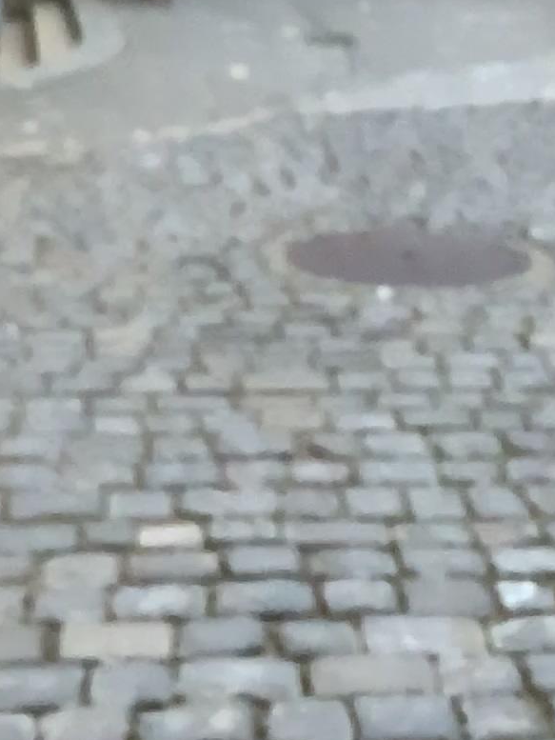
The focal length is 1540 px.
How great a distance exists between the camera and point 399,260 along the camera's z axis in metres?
4.73

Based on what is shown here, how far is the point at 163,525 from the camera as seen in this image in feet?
9.73

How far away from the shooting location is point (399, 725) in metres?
2.33

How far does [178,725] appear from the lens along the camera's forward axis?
7.63 feet

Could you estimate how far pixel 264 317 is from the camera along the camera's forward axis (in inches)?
163

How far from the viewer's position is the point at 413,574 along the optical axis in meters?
2.78

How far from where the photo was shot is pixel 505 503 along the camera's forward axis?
3060 mm
